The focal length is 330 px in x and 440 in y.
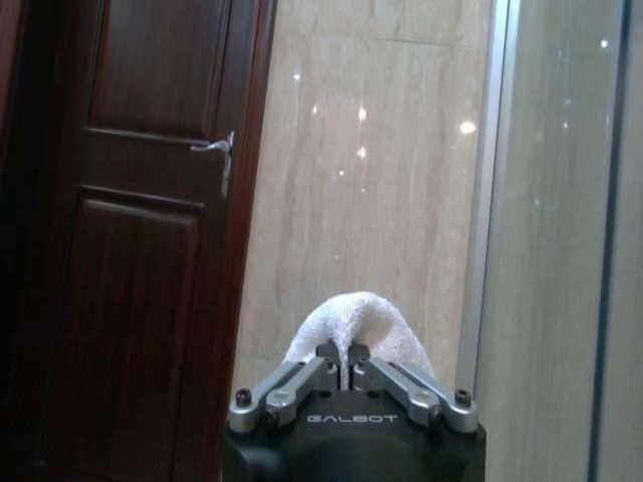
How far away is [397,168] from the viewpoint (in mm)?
738

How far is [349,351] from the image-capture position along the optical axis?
216 mm

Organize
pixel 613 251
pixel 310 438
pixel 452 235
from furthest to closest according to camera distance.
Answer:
1. pixel 452 235
2. pixel 613 251
3. pixel 310 438

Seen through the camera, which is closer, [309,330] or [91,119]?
[309,330]

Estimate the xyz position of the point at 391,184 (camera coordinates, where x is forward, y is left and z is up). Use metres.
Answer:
(0.738, -0.146, 0.105)

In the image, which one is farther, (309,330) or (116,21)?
(116,21)

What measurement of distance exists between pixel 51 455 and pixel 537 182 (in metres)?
1.398

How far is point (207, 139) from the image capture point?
925 millimetres

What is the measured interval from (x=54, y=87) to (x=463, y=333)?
1.282 metres

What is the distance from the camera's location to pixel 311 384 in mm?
158

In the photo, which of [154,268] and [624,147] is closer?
[624,147]

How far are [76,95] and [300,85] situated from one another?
0.747 metres

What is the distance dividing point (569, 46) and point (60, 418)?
1488 mm

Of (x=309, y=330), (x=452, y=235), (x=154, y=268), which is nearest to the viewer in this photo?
(x=309, y=330)

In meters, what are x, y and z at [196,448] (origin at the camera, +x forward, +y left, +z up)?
(0.880, 0.357, -0.415)

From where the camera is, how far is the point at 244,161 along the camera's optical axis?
0.781 metres

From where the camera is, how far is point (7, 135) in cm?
89.7

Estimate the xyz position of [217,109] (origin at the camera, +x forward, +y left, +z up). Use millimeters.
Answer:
(927, 313, 292)

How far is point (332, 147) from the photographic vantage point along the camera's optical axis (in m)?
0.766

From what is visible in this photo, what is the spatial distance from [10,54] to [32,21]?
0.325ft

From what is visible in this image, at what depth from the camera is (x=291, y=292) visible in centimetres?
76.0

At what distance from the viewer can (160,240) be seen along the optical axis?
92.7 cm

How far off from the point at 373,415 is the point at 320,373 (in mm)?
37
